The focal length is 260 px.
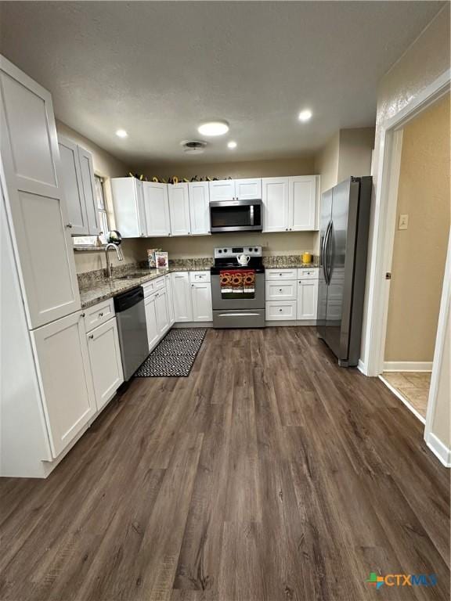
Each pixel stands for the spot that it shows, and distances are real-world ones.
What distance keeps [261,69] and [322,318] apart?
2.56m

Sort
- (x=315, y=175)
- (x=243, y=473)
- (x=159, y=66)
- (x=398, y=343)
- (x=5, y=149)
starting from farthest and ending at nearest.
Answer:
(x=315, y=175), (x=398, y=343), (x=159, y=66), (x=243, y=473), (x=5, y=149)

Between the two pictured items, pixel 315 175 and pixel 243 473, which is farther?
pixel 315 175

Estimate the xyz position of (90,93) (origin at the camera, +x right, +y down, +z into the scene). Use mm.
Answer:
(-1111, -1703, 2154)

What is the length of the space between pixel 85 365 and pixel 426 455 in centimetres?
229

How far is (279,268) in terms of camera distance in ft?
12.8

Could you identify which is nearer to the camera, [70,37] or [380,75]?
[70,37]

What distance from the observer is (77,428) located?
1.76 meters

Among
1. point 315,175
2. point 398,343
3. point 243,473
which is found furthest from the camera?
point 315,175

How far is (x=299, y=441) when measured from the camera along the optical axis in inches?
68.8

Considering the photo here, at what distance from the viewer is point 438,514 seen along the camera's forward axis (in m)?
1.25

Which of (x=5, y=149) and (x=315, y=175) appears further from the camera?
(x=315, y=175)

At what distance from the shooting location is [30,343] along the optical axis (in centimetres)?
141

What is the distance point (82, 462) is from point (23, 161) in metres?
1.79

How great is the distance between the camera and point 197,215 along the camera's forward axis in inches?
163

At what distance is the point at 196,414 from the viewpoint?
6.83 feet

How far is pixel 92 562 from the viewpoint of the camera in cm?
112

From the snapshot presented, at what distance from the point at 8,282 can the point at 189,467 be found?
144cm

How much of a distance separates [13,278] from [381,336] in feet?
9.23

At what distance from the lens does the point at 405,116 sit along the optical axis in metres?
1.88

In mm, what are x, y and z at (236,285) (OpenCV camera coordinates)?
(170, -228, 3912)

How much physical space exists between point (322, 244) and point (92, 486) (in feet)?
9.90

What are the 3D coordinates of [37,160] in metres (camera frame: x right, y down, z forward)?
(-1.06, -0.80, 1.49)
